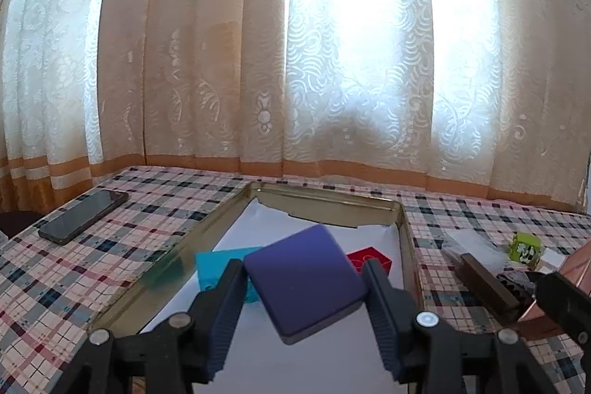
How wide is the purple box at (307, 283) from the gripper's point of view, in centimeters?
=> 3.8
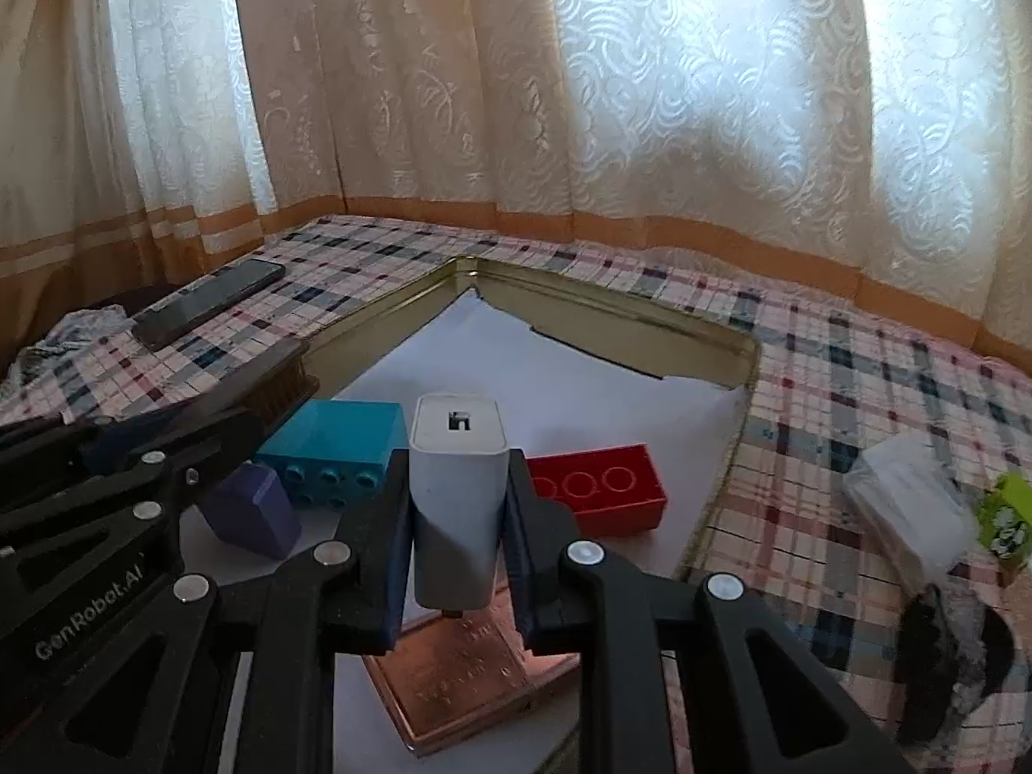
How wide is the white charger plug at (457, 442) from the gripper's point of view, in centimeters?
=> 1.9
